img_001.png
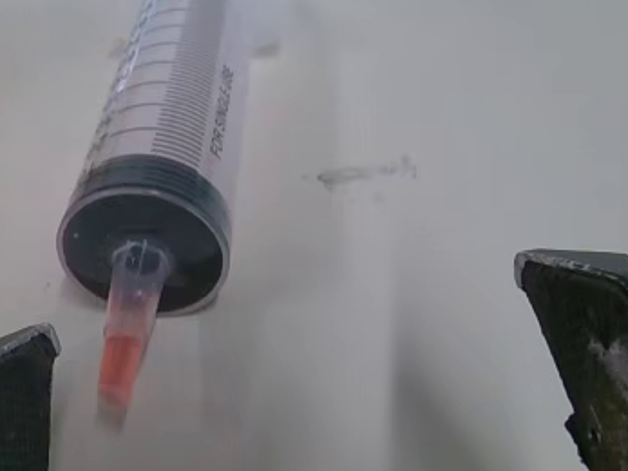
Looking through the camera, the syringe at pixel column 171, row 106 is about 15 cm away.
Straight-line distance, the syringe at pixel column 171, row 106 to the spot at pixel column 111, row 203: 3 cm.
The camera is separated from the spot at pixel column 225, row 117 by 17 cm.
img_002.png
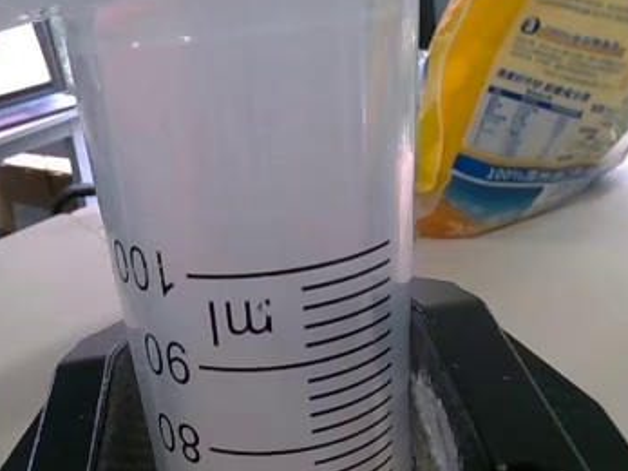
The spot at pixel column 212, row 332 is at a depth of 7 cm.
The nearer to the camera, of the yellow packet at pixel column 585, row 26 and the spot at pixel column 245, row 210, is the spot at pixel column 245, row 210.
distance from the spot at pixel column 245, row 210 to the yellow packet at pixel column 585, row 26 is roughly 39 cm
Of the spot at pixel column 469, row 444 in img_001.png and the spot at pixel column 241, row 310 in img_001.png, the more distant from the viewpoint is the spot at pixel column 241, row 310 in img_001.png.
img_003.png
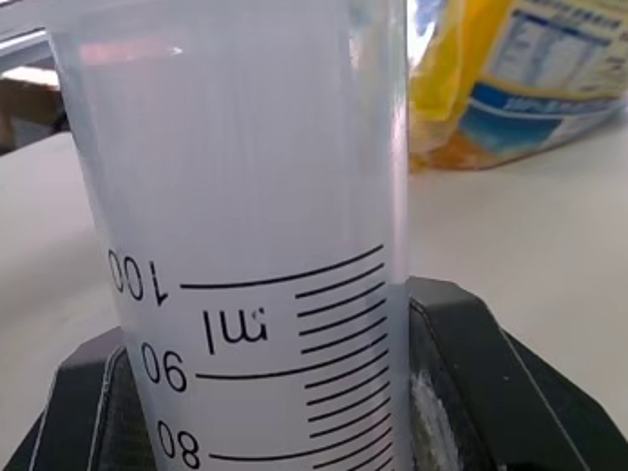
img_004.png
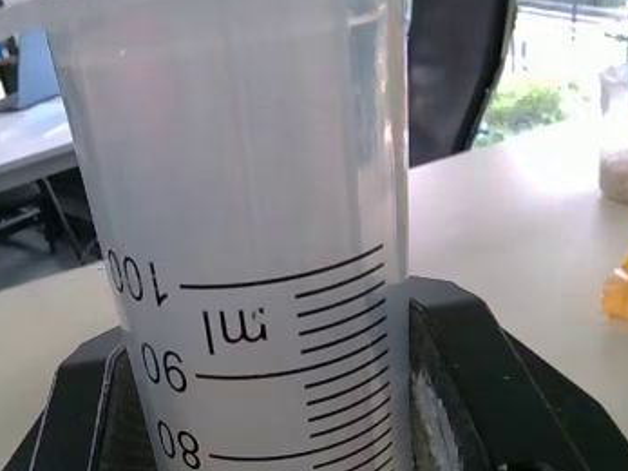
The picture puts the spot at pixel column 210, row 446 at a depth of 7 cm.
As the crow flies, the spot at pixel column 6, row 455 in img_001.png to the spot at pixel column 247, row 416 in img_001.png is 5 cm.
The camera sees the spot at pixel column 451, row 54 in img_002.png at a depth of 45 cm.
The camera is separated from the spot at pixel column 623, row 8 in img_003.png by 42 cm.
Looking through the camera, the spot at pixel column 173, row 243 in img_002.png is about 7 cm away.
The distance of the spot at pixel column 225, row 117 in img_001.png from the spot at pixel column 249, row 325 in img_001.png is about 5 cm.
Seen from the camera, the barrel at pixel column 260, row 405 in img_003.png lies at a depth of 7 cm.
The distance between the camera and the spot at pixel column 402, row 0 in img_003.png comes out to 7 cm.
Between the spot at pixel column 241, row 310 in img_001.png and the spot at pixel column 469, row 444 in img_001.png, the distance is 5 cm.
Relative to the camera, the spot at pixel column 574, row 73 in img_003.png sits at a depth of 45 cm.
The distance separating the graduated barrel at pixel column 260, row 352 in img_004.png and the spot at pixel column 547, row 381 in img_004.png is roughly 3 cm.
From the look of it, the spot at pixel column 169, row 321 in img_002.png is 7 cm from the camera.
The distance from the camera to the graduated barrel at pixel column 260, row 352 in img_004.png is 7 cm.
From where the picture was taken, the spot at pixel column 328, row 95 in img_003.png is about 7 cm away.
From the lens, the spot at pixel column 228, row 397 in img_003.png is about 7 cm away.
